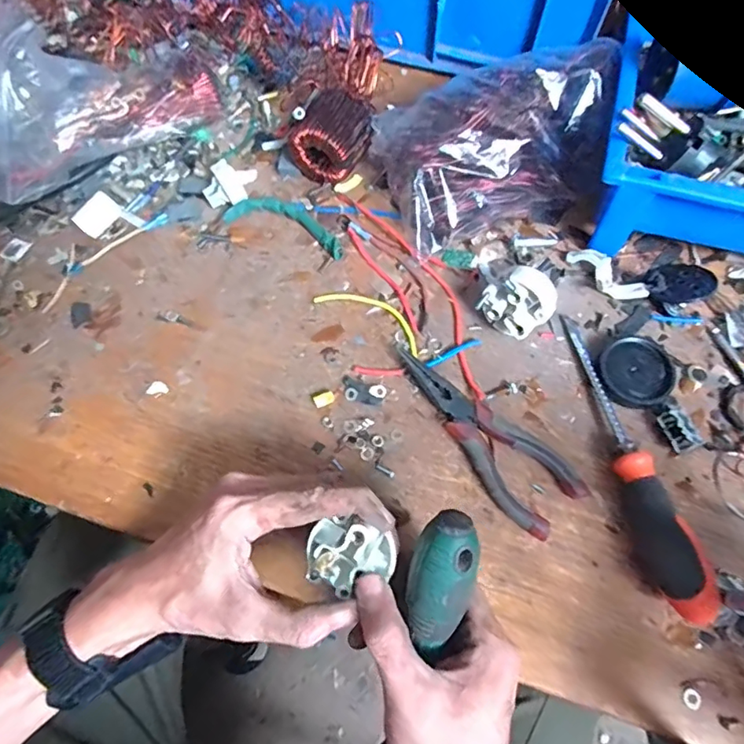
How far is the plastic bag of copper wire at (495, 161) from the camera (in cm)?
42.3
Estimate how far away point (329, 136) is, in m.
0.415
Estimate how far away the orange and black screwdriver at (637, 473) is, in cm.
34.4
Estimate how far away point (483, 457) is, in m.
0.350
